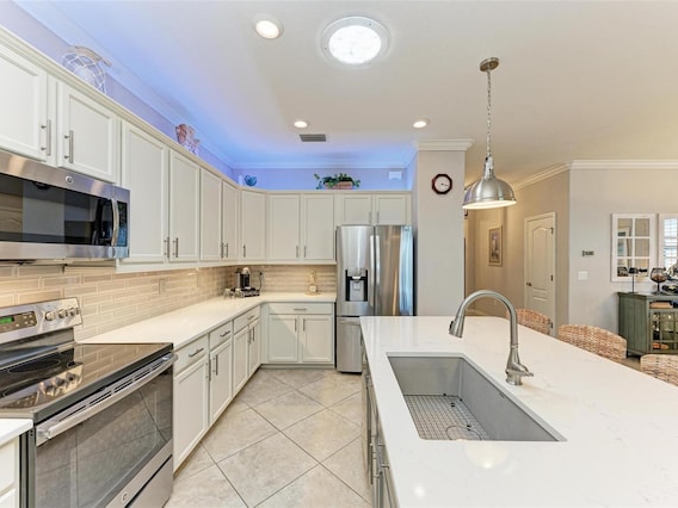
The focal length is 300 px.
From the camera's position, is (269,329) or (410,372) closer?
(410,372)

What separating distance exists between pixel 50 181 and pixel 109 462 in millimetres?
1235

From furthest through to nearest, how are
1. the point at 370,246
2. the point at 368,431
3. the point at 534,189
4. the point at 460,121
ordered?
the point at 534,189 → the point at 370,246 → the point at 460,121 → the point at 368,431

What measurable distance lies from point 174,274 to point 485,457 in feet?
9.38

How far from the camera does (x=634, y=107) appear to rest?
2.62 meters

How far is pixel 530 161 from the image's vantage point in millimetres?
4202

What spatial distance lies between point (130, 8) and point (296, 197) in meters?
2.48

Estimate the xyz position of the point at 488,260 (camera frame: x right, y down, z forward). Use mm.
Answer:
(3289, 147, 6573)

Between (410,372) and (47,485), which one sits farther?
(410,372)

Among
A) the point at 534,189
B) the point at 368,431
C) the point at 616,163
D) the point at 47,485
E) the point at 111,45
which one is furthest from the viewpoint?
the point at 534,189

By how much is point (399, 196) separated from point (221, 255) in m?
2.30

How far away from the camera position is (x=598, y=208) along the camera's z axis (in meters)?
4.20

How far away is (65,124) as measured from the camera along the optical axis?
4.67ft

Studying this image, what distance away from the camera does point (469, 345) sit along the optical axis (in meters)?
1.71

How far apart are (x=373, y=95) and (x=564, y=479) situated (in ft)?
8.37

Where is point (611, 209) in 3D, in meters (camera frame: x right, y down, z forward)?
(3.83, -0.63, 4.19)

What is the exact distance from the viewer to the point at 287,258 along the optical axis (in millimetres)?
3995

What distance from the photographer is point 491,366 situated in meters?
1.37

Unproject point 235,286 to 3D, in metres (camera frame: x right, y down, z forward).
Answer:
(-1.39, 0.44, 4.07)

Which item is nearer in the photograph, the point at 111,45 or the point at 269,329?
the point at 111,45

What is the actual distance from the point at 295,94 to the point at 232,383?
2.53 meters

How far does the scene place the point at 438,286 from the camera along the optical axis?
3493 millimetres

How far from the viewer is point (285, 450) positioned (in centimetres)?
219
